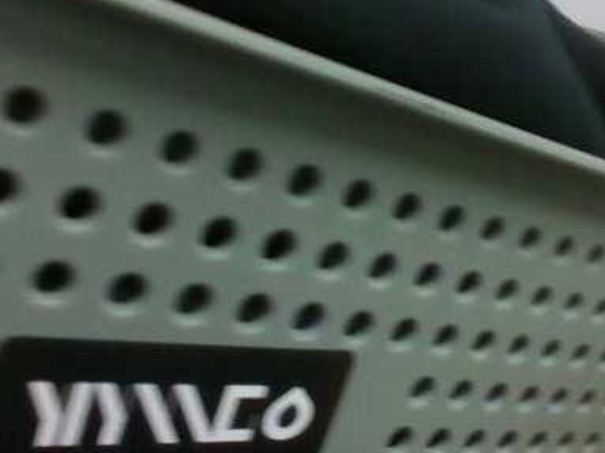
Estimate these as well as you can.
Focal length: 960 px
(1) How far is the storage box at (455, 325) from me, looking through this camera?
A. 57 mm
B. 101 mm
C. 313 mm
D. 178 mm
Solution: D.
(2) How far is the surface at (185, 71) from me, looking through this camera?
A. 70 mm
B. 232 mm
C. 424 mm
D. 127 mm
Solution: D.
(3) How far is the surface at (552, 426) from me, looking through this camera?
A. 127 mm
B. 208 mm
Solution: B.
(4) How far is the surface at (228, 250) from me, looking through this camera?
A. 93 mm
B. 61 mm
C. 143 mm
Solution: C.
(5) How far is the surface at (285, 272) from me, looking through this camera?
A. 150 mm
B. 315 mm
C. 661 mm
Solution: A.
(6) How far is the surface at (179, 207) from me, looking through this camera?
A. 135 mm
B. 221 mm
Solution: A.
